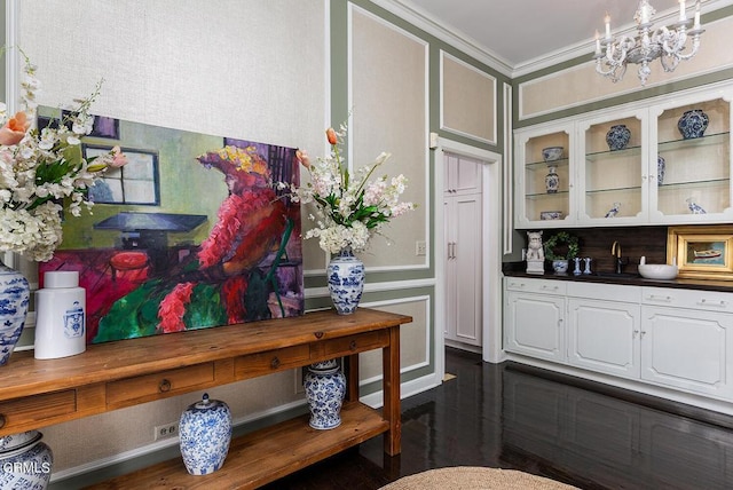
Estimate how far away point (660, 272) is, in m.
3.19
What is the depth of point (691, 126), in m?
3.16
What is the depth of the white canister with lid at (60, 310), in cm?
143.6
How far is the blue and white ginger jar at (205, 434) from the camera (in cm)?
168.2
